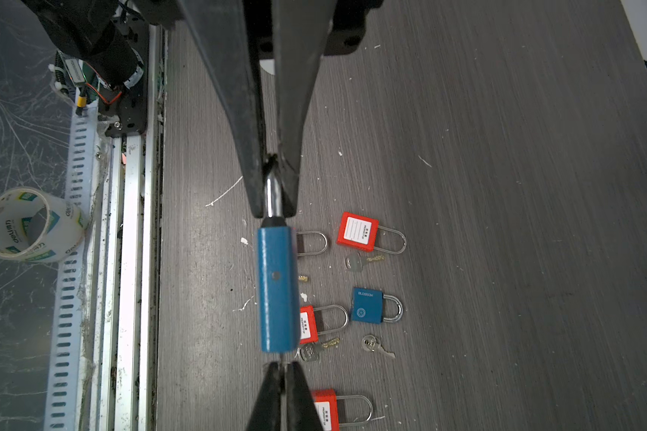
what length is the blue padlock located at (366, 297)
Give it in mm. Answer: 67 mm
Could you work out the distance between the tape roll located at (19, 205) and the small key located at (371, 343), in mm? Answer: 486 mm
